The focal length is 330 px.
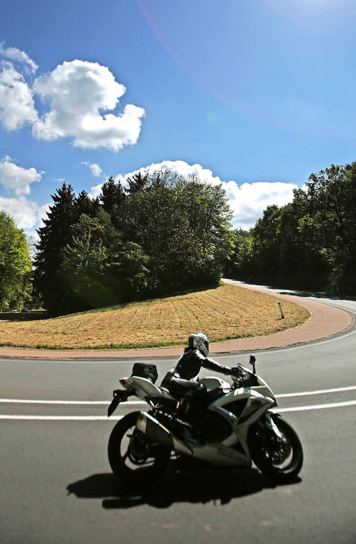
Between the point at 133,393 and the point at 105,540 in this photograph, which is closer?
the point at 105,540

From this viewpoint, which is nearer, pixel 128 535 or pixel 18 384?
pixel 128 535

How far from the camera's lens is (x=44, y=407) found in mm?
5719

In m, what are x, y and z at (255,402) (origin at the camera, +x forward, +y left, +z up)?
(3.56, -0.84, -1.42)

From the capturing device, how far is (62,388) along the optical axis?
6.93 m

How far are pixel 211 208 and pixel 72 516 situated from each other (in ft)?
138

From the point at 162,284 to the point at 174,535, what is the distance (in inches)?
1170

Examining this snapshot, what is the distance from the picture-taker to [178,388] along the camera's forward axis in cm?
382

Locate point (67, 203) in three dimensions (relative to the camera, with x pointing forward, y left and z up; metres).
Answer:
(42.91, 14.62, 9.01)

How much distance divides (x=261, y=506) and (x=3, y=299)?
5044 cm

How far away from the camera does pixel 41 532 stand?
267 cm

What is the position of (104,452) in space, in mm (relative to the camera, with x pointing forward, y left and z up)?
(4066, 913, -2257)

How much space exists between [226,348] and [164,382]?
25.3 ft

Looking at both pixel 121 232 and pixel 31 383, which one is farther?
pixel 121 232

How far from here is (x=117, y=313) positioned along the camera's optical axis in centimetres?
2319

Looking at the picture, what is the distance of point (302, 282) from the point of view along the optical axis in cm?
4856

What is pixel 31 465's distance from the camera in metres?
3.74

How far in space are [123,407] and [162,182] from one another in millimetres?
39734

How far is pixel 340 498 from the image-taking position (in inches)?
120

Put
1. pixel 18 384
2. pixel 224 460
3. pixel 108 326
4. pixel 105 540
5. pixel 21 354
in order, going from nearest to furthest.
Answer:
1. pixel 105 540
2. pixel 224 460
3. pixel 18 384
4. pixel 21 354
5. pixel 108 326

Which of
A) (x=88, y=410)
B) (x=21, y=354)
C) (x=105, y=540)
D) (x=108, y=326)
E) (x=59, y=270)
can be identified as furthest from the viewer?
(x=59, y=270)

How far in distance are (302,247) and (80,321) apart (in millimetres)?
42757

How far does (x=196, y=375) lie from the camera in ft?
13.8
